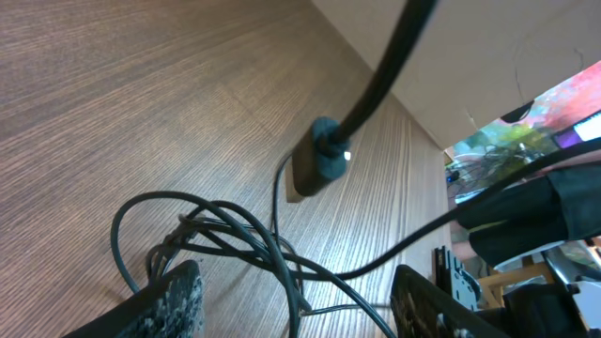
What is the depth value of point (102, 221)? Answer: ~0.223 m
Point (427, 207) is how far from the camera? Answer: ~0.606 m
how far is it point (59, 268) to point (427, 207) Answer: ~0.580 m
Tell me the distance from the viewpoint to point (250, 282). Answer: ~0.278 m
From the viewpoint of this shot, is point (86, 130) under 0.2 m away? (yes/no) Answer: no
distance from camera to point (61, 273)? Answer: ~0.194 m
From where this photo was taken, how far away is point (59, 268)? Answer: ~0.194 m
